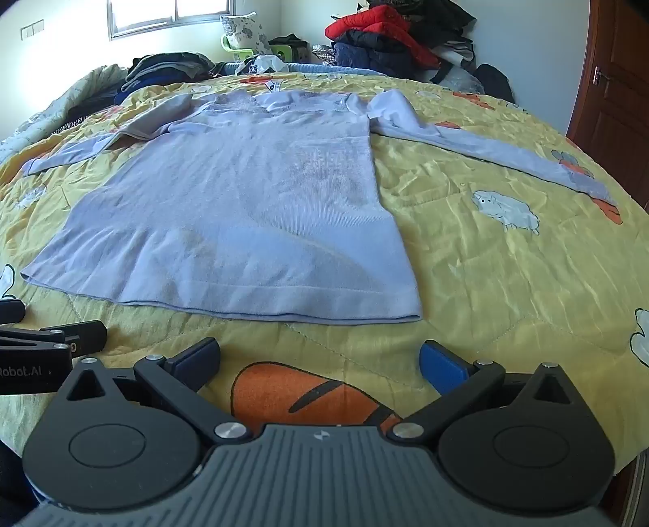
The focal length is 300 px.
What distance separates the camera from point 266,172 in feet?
0.885

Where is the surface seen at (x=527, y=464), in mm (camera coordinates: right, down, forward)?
(40, 37, 39)

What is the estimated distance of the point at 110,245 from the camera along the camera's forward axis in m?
0.198

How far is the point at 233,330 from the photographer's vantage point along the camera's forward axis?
15.6 cm

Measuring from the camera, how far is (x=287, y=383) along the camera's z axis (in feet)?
0.426

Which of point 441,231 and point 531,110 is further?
point 531,110

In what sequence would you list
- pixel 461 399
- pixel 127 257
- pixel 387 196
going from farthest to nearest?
1. pixel 387 196
2. pixel 127 257
3. pixel 461 399

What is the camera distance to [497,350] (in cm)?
14.5

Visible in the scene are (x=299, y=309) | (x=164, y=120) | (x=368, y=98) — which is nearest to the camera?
(x=299, y=309)

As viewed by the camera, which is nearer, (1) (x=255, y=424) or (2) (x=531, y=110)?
(1) (x=255, y=424)

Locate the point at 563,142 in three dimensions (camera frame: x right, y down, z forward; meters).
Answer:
(0.557, -0.297, 0.474)

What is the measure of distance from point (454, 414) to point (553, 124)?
234.3 centimetres

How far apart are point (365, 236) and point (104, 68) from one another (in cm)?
143.7

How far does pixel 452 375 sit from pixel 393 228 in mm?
111

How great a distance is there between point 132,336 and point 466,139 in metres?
0.457

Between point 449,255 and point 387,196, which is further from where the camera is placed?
point 387,196

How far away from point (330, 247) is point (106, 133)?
493mm

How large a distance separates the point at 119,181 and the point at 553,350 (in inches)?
16.58

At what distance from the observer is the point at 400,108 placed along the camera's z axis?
38.7cm

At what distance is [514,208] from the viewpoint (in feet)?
0.812

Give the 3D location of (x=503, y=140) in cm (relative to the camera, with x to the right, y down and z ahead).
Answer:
(30.6, -22.0, 40.1)

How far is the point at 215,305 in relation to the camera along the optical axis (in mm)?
163

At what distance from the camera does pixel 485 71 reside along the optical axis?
146.7cm
